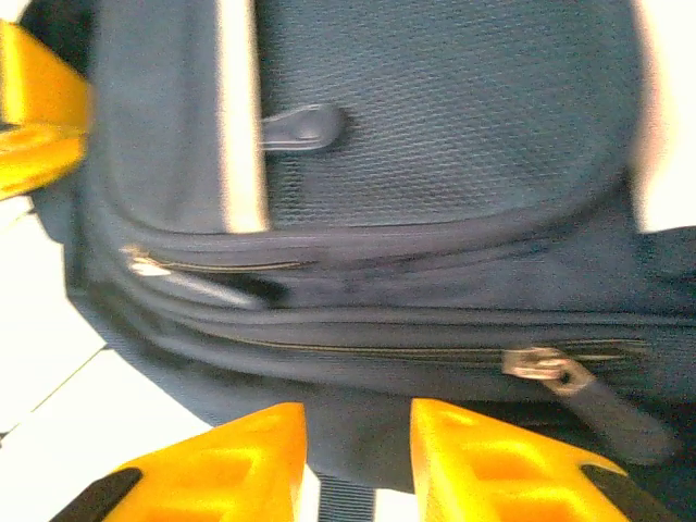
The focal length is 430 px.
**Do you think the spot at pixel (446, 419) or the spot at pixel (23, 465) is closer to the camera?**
the spot at pixel (446, 419)

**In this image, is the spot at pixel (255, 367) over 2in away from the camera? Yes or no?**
yes

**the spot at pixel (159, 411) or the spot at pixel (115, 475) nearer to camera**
the spot at pixel (115, 475)

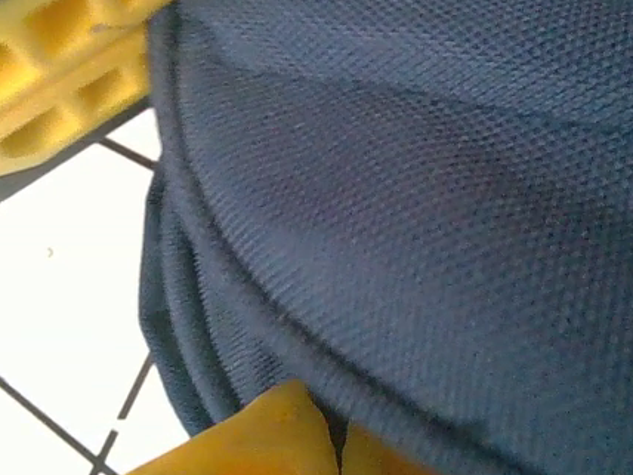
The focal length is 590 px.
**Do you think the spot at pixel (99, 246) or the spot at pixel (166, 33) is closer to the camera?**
the spot at pixel (166, 33)

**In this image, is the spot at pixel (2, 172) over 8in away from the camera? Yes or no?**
no

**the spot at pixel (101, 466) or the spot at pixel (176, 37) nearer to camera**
the spot at pixel (176, 37)

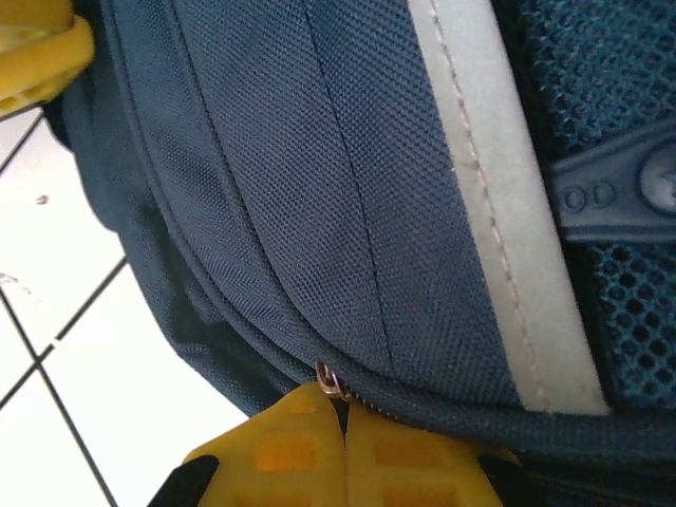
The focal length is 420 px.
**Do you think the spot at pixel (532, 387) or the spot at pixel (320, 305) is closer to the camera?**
the spot at pixel (532, 387)

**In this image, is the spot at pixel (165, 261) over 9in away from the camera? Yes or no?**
no

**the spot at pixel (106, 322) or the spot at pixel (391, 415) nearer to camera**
the spot at pixel (391, 415)

